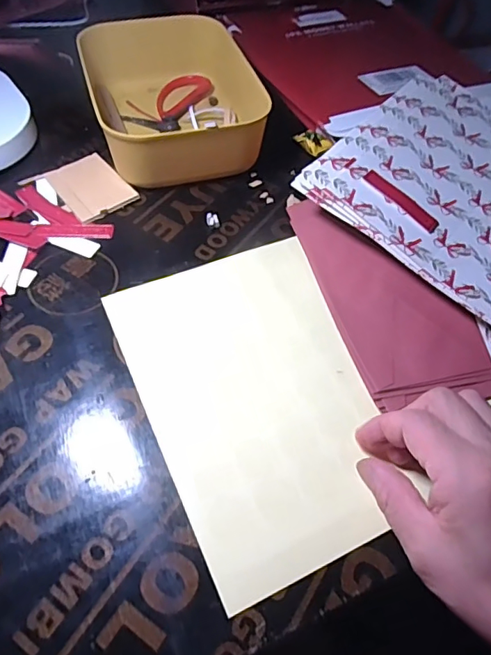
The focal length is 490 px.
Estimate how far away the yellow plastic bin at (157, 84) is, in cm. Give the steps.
Edges: (91, 102), (271, 102)
True size ~ 16.1 cm
Size in pixels = 271 - 91 = 180 px
Depth = focal length * true size / size in pixels = 490 * 16.1 / 180 = 43.8 cm
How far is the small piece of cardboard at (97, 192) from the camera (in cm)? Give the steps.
Edges: (45, 174), (139, 198)
True size ~ 8.1 cm
Size in pixels = sqrt((139 - 45)**2 + (198 - 174)**2) = 97 px
Depth = focal length * true size / size in pixels = 490 * 8.1 / 97 = 40.9 cm
